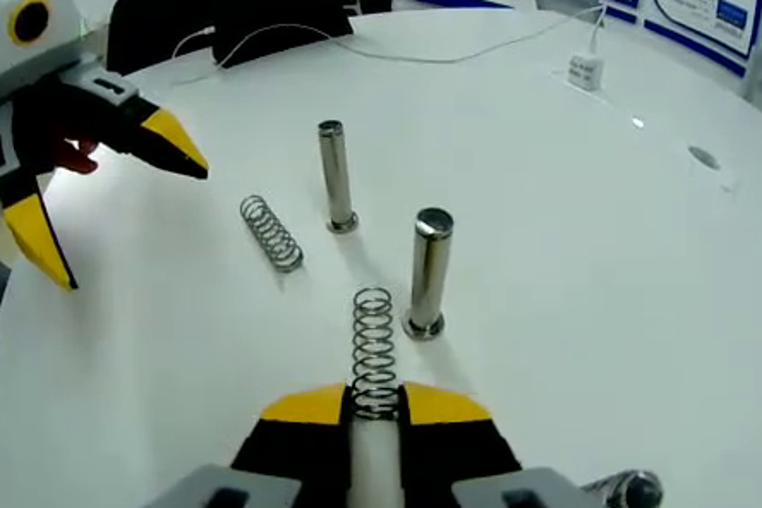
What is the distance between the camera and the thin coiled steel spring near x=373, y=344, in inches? Looks like 5.4 in.
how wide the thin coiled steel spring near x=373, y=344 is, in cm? About 1.7 cm, judging by the image.
